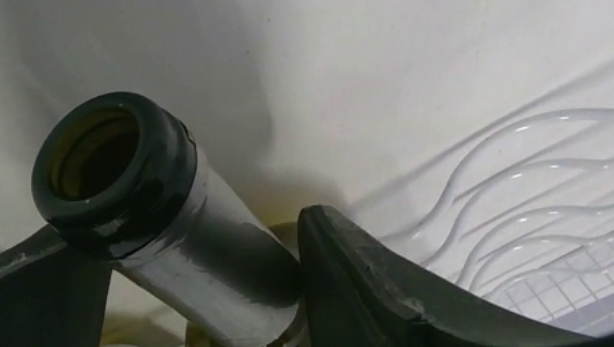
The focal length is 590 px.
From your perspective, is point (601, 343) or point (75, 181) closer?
point (601, 343)

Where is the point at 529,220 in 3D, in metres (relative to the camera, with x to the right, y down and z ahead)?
(0.105, 0.022, 0.302)

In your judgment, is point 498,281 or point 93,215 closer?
point 93,215

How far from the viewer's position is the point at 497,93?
20.7 centimetres

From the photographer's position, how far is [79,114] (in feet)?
0.32

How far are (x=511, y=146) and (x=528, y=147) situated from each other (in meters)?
0.01

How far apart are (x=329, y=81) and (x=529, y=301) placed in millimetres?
291

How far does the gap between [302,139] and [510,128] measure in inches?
3.43

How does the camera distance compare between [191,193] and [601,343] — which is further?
[191,193]

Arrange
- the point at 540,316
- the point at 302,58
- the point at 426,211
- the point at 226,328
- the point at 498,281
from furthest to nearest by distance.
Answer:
1. the point at 540,316
2. the point at 498,281
3. the point at 426,211
4. the point at 302,58
5. the point at 226,328

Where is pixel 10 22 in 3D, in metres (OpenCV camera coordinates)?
(-0.060, -0.031, 0.109)

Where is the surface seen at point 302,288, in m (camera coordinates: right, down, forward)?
(-0.002, 0.027, 0.140)

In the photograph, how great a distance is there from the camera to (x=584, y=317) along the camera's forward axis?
1.619 feet

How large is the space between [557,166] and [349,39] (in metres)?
0.14

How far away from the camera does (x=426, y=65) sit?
0.586 ft

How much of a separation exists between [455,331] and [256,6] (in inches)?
3.61

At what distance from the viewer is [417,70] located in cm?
17.9

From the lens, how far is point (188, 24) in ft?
0.43

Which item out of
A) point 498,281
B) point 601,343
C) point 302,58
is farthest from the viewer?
point 498,281

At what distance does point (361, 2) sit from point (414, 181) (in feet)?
0.32

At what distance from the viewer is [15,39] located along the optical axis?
11.3 centimetres

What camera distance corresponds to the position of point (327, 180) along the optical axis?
20.5cm

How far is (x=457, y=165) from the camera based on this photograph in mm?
234
